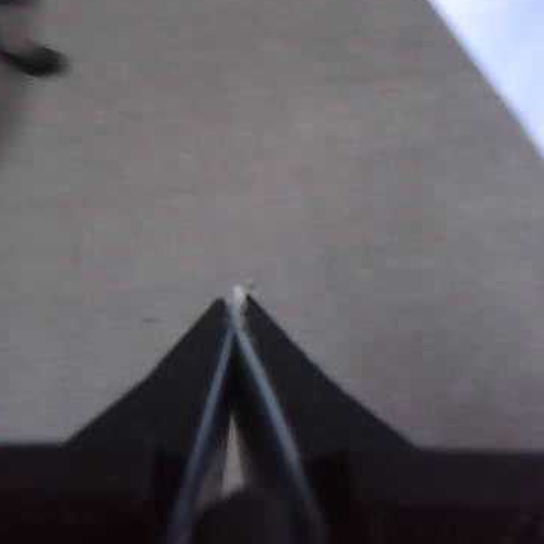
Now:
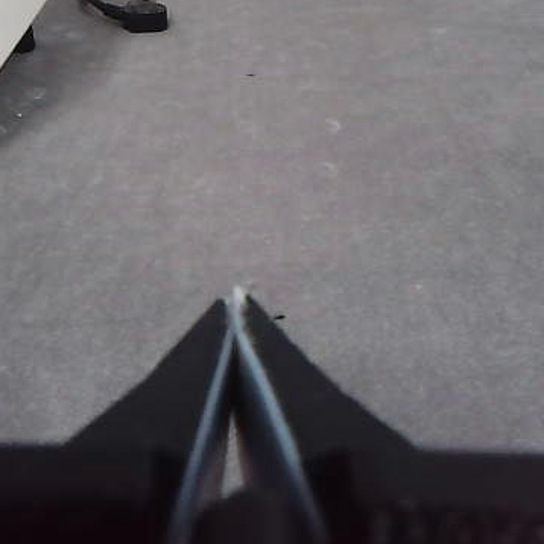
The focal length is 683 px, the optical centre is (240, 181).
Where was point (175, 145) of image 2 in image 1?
[82, 194]
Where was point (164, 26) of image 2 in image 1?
[62, 68]
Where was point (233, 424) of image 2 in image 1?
on the gripper
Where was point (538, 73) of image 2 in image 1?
[338, 88]
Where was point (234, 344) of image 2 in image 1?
on the gripper
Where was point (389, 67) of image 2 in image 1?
[233, 93]
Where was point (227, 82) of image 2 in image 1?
[114, 125]
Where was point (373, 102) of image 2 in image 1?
[219, 133]
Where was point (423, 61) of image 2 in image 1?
[257, 84]
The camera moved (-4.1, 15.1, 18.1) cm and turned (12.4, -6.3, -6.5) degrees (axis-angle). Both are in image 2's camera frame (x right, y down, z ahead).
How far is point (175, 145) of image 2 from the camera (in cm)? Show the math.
Match in image 1: (82, 194)
Lens distortion: small
Without the rotation = (82, 194) rotated by (-12.4, 6.3, 6.5) degrees = (148, 329)
Disparity in y = 329 - 145 = 184 px
Pixels from centre = 329 - 181 = 148 px
Depth = (focal length * move down - pixels from centre * move ahead) / disparity = (683 * 15.1 - 148 * 18.1) / 184 = (10313.3 - 2678.8) / 184 = 7634.5 / 184 = 41.5 cm
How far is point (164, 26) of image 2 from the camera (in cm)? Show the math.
Match in image 1: (62, 68)
Lens distortion: small
Without the rotation = (62, 68) rotated by (-12.4, 6.3, 6.5) degrees = (147, 203)
Disparity in y = 203 - 26 = 177 px
Pixels from centre = 203 - 181 = 22 px
Depth = (focal length * move down - pixels from centre * move ahead) / disparity = (683 * 15.1 - 22 * 18.1) / 177 = (10313.3 - 398.2) / 177 = 9915.1 / 177 = 56.0 cm
